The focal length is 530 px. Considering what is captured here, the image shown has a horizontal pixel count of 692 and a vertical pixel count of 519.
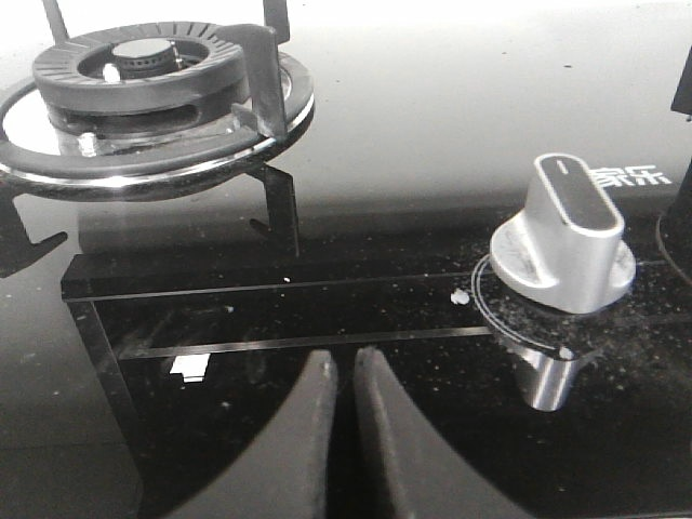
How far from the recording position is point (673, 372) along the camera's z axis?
0.149 m

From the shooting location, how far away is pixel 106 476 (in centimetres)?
13.2

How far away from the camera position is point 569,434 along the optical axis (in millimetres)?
136

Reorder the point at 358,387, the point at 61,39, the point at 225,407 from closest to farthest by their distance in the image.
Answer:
1. the point at 358,387
2. the point at 225,407
3. the point at 61,39

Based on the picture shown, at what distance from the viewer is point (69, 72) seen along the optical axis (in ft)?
0.908

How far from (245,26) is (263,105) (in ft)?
0.116

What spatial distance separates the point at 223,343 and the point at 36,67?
20.6 cm

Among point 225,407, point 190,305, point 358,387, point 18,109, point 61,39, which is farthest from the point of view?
point 61,39

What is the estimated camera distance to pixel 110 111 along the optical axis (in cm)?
25.8

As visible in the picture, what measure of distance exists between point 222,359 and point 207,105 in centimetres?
15.6

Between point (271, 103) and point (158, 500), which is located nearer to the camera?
point (158, 500)

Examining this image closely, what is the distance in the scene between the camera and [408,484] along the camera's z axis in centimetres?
6.7

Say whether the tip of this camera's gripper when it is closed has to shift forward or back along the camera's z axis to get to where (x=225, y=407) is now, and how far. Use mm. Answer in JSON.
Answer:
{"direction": "forward", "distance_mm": 31}

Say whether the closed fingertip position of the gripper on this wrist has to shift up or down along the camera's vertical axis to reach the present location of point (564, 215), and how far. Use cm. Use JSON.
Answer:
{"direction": "up", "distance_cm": 3.9}

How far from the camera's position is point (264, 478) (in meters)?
0.068

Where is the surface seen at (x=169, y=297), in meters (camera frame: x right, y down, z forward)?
(-0.061, 0.021, 0.185)

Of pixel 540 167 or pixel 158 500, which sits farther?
pixel 540 167

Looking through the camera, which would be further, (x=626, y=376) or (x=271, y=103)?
(x=271, y=103)

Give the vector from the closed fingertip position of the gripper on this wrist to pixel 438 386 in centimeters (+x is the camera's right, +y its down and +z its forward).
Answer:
(2.6, 0.8, 3.2)

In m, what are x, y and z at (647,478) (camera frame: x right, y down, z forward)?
(0.070, 0.056, 0.126)

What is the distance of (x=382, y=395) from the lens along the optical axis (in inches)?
3.62

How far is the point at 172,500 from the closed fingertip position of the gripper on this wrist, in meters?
0.051

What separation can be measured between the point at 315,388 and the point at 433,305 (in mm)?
88

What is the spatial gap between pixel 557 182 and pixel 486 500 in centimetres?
11.4

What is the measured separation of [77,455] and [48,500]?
0.012 m

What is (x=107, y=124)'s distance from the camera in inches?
10.41

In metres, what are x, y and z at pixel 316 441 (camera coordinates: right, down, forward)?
(-0.004, 0.030, 0.078)
